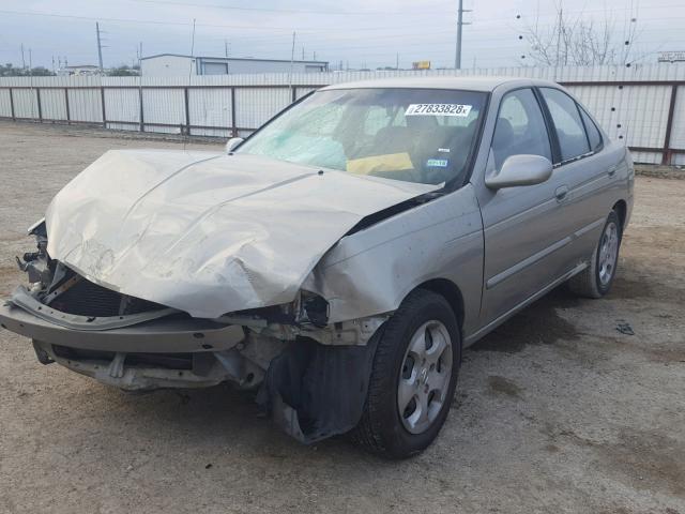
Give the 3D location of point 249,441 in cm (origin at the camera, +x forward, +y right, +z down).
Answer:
(317, -45, 89)

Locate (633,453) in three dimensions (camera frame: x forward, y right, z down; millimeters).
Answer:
(3148, 1396, 943)

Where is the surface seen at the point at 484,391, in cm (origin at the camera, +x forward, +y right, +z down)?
(379, 82, 78)

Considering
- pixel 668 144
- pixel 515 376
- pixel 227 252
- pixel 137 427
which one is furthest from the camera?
pixel 668 144

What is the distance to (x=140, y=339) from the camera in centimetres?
260

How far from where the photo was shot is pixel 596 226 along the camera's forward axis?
5.05 metres

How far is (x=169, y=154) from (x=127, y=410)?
1463 mm

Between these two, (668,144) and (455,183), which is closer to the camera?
(455,183)

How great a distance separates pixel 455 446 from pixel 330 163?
1707mm

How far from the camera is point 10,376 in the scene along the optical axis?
382 centimetres

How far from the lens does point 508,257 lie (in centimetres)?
371

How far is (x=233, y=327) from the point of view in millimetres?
2533

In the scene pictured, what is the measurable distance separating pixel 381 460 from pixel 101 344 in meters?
1.35

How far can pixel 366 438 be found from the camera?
287 cm

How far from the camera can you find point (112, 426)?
129 inches

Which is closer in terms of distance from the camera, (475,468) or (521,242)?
(475,468)

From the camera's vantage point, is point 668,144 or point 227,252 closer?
point 227,252

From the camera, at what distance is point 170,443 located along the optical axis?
124 inches

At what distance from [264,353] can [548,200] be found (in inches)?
89.0

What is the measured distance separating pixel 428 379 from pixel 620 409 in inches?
49.0

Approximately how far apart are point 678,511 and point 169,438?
7.50ft

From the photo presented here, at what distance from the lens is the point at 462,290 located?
3291 millimetres

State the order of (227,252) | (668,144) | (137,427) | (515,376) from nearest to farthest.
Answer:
(227,252), (137,427), (515,376), (668,144)
